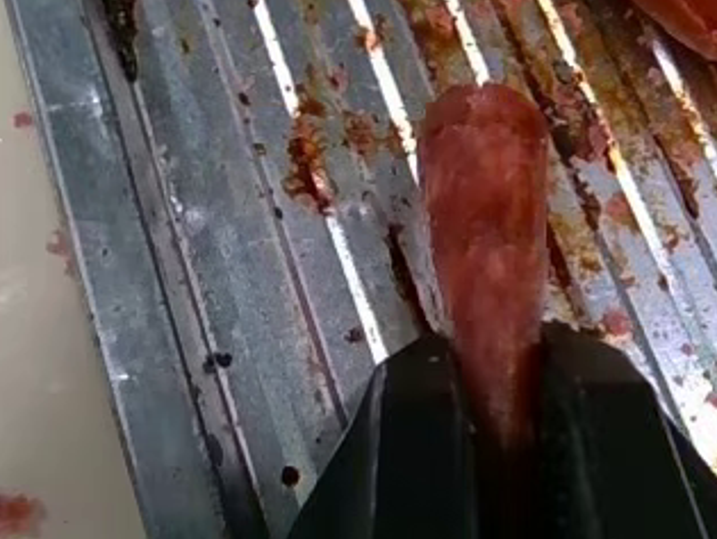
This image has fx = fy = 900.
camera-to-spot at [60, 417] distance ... 11.3 cm
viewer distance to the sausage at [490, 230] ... 9.6 cm
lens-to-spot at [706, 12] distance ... 10.7 cm
